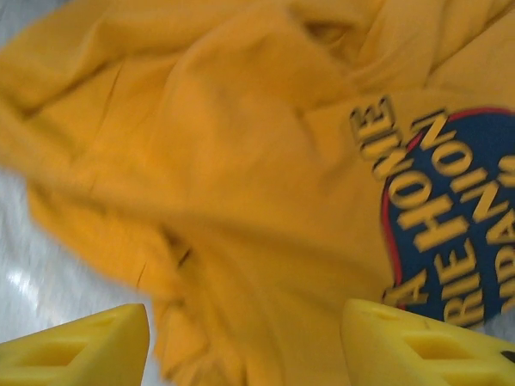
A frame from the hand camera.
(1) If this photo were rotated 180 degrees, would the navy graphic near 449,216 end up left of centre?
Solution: Yes.
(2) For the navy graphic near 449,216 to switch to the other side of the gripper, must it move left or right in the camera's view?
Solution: Left.
